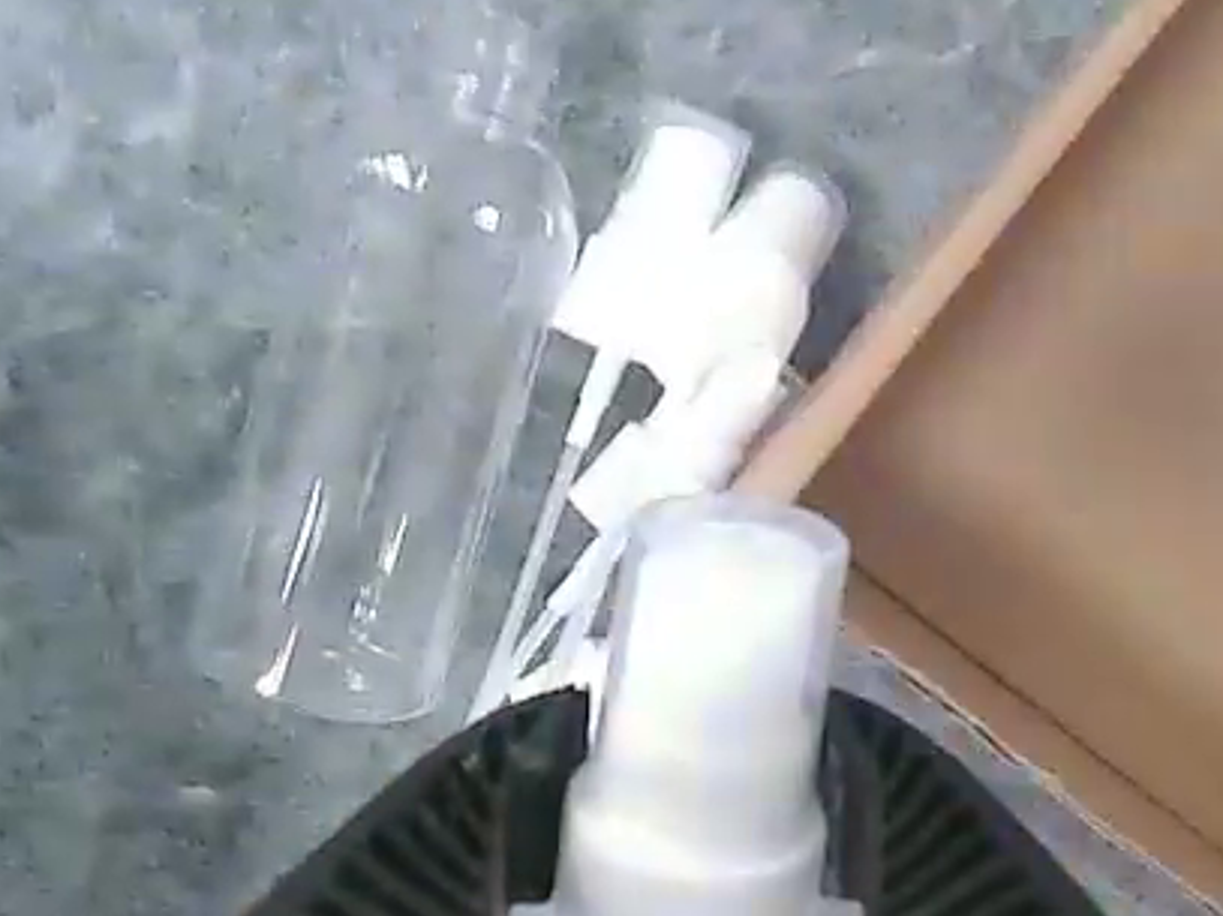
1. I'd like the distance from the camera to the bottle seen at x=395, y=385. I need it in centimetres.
24.8 cm.
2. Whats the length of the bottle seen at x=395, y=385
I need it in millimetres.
131 mm.
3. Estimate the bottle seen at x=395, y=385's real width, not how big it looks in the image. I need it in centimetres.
4.6 cm.
